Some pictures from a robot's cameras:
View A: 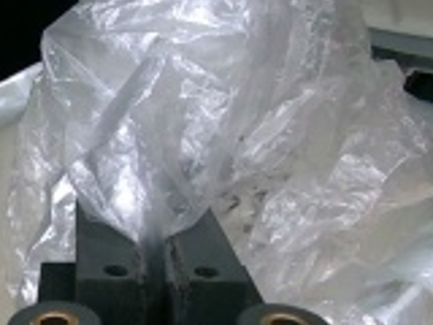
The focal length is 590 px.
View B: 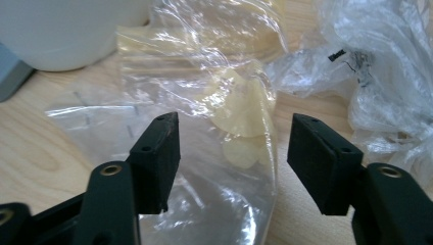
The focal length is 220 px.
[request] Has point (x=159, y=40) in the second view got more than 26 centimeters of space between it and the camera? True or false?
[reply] False.
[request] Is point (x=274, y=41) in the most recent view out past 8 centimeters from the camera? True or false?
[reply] True.
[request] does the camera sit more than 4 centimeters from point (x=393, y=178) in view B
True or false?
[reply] True.
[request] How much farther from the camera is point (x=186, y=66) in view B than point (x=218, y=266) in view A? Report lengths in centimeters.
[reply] 6.4 centimeters.
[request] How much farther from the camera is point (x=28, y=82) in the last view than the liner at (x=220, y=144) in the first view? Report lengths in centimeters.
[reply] 5.2 centimeters.
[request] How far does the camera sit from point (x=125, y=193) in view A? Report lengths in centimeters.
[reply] 9.4 centimeters.
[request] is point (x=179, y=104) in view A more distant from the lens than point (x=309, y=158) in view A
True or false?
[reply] False.
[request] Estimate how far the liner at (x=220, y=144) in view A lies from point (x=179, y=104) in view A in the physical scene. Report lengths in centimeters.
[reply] 1.0 centimeters.
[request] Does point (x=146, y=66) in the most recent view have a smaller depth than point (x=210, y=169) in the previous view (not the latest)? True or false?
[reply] False.
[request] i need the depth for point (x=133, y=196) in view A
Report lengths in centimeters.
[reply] 9.4 centimeters.
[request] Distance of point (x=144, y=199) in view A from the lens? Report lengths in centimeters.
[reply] 9.4 centimeters.
